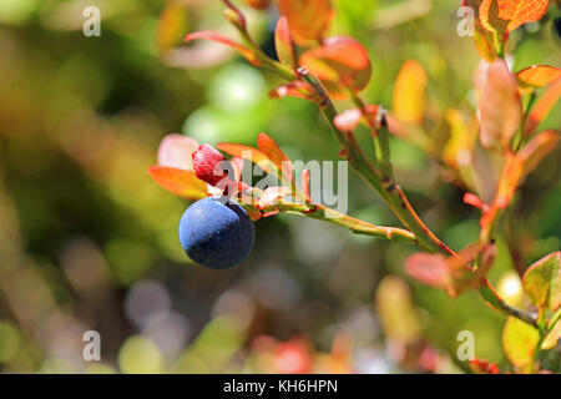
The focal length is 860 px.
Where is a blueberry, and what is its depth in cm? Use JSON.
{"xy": [216, 233], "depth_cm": 9.5}
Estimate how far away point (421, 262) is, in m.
0.082
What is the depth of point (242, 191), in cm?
9.3
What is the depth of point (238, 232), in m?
0.096
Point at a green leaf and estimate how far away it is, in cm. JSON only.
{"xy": [519, 341], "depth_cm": 10.1}
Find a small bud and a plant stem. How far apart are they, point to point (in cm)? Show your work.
Small bud: pixel (208, 165), depth ~ 9.0 cm
Plant stem: pixel (405, 207), depth ~ 9.1 cm
Difference across the image ~ 2.1 cm
Depth difference = 9.1 - 9.0 = 0.1 cm
Distance = sqrt(difference across the image**2 + depth difference**2) = sqrt(2.1**2 + 0.1**2) = 2.1 cm
